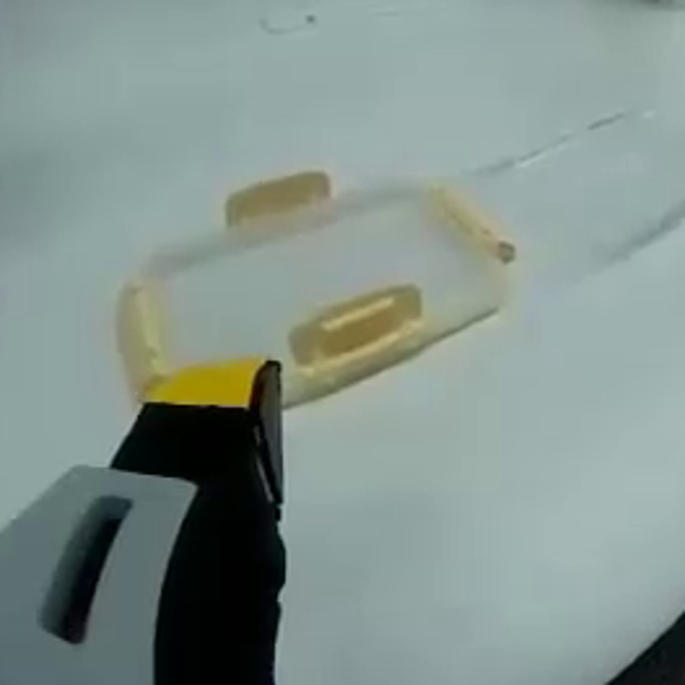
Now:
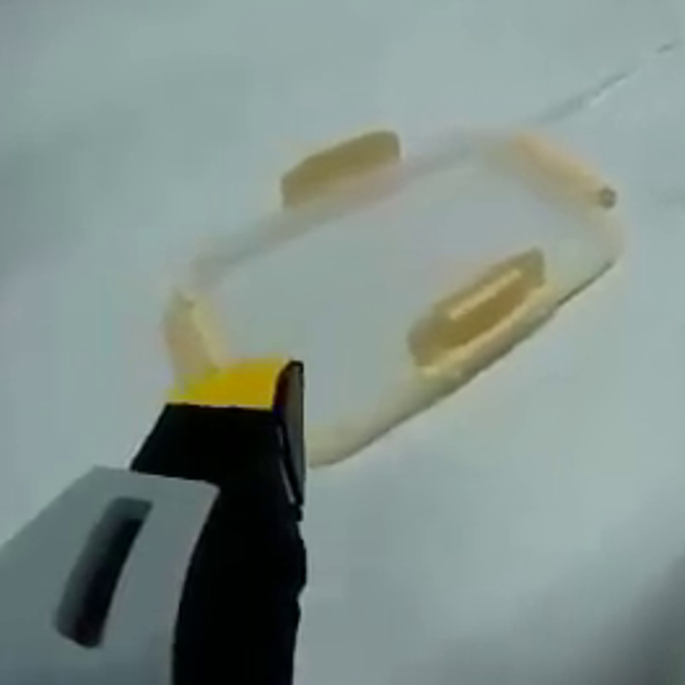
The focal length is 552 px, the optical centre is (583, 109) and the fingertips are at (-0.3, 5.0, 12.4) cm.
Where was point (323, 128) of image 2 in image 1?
[278, 163]
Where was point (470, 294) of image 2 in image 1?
[345, 311]
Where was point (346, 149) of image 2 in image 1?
[284, 183]
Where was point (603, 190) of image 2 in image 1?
[501, 245]
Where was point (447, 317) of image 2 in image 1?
[321, 327]
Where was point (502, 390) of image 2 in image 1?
[368, 399]
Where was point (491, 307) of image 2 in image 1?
[363, 326]
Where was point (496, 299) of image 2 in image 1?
[368, 320]
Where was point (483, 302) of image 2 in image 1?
[355, 320]
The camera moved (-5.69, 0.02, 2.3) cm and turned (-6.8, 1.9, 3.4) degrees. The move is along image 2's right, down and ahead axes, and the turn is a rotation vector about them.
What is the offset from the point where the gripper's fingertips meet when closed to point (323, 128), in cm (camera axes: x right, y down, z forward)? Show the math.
In image 1: (278, 163)
Lens distortion: too large to triangulate
Depth by eye: about 28.6 cm
Right of the camera: about -14.7 cm
Down from the camera: about 1.0 cm
Offset = (right, down, depth) - fingertips = (-14.7, 1.0, 28.6) - (-0.3, 5.0, 12.4) = (-14.4, -4.0, 16.2) cm
Between the fingers? no
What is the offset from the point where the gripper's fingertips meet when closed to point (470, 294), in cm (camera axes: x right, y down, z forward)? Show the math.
In image 1: (345, 311)
Lens distortion: too large to triangulate
Depth by eye: about 17.1 cm
Right of the camera: about -3.7 cm
Down from the camera: about 6.0 cm
Offset = (right, down, depth) - fingertips = (-3.7, 6.0, 17.1) - (-0.3, 5.0, 12.4) = (-3.4, 1.0, 4.7) cm
Between the fingers? no
